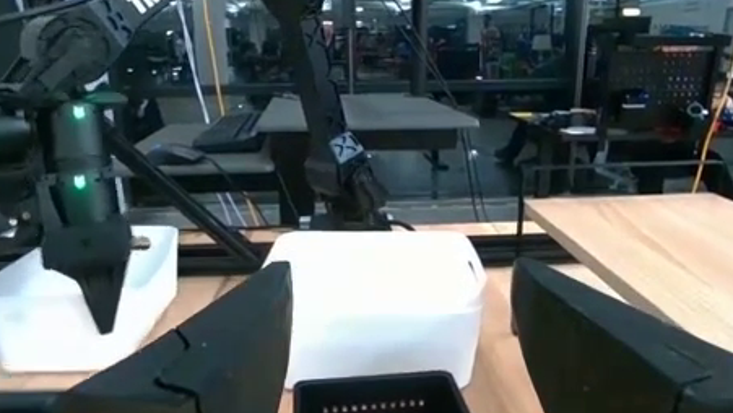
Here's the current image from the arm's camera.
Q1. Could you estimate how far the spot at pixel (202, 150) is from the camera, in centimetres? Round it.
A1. around 119 cm

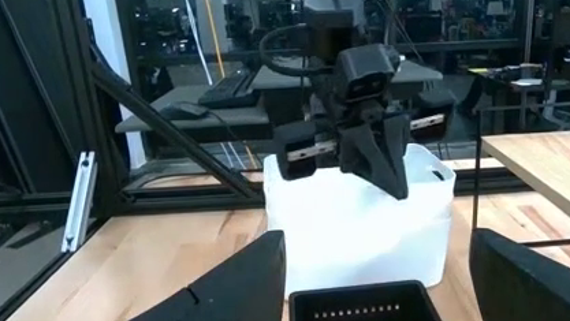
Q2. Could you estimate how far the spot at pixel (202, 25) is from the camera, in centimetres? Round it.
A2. around 354 cm

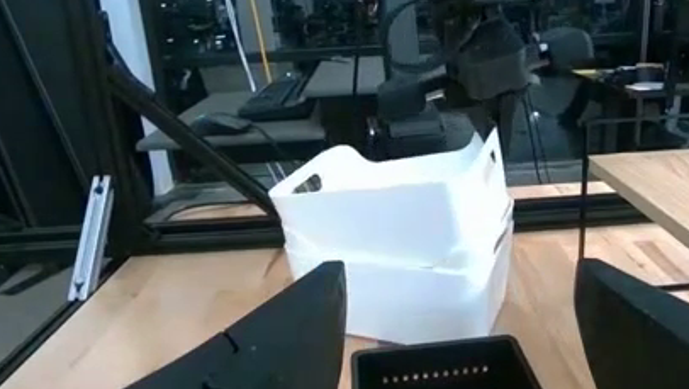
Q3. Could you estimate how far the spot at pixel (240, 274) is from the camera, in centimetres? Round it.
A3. around 67 cm

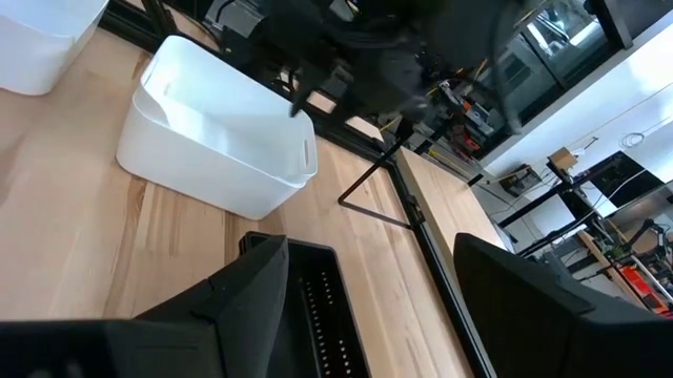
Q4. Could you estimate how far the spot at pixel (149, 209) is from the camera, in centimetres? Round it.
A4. around 35 cm

